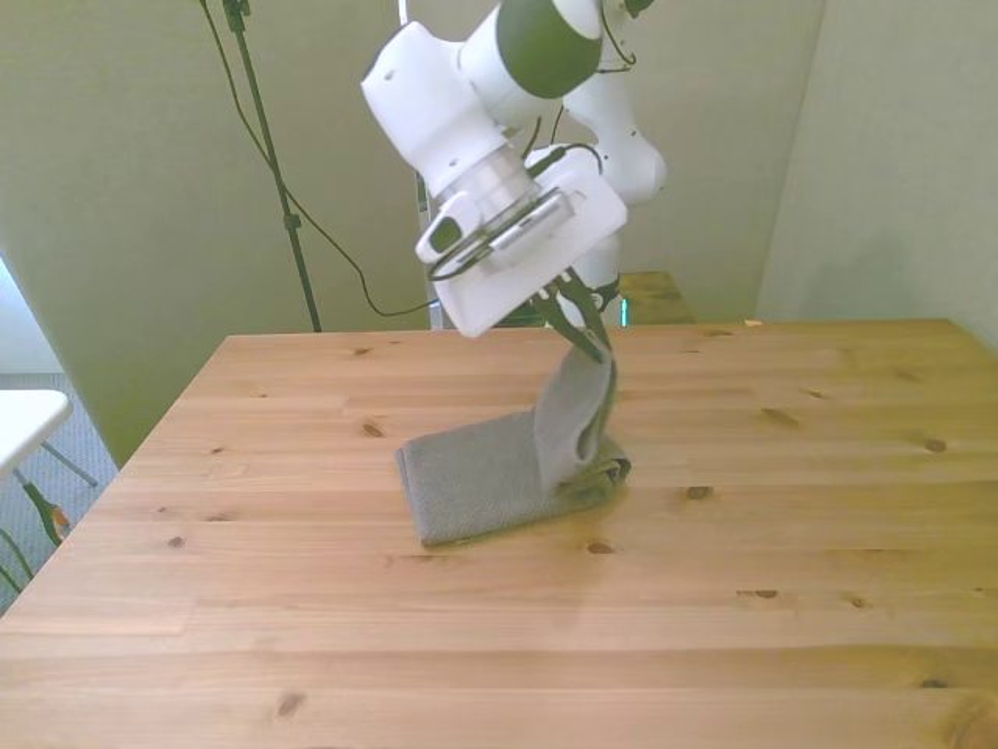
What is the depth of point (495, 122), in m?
0.586
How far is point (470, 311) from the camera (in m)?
0.585
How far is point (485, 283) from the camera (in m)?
0.582
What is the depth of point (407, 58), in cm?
51.2
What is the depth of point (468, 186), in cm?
53.9
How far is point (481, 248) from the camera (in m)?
0.573
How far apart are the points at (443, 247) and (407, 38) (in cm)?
17.5
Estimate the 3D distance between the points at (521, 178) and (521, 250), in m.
0.065
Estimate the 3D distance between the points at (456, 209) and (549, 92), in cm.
13.3
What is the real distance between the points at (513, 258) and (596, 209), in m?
0.092
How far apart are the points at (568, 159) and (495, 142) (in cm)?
8.1
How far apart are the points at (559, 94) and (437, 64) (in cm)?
11.1
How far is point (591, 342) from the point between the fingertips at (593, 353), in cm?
1.8
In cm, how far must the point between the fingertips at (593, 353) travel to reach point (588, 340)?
1.9
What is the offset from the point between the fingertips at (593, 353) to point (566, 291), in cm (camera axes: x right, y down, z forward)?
-3.1, -6.1, -2.9
